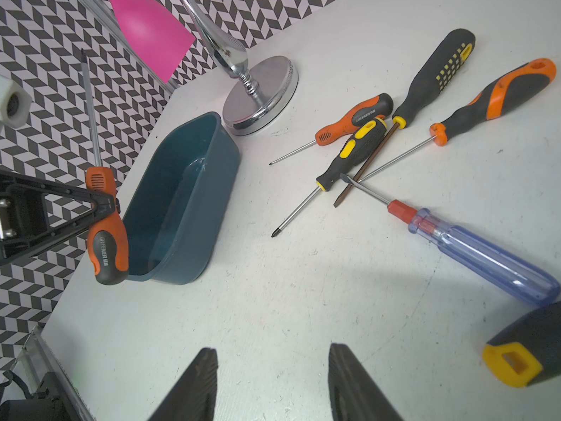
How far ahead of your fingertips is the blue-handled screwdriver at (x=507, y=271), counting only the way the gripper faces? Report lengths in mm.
The blue-handled screwdriver at (x=507, y=271) is 49 millimetres ahead.

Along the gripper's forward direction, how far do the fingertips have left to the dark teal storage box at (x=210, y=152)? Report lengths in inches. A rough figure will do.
9 inches in the pointing direction.

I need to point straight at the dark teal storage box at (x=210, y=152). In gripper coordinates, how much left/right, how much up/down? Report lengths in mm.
Shift 60 millimetres to the left and 22 millimetres up.

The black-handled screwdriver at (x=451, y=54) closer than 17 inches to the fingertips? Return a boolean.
true

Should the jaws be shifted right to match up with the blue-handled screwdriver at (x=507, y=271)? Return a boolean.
true

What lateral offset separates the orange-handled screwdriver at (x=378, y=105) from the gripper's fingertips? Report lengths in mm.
About 117 millimetres to the right, I think.

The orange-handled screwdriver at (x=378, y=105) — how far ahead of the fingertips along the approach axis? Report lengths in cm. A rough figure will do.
19 centimetres ahead.

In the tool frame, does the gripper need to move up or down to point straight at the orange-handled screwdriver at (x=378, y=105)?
You'd move up.

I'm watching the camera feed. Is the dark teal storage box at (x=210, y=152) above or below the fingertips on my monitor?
In the shot, the dark teal storage box at (x=210, y=152) is above the fingertips.

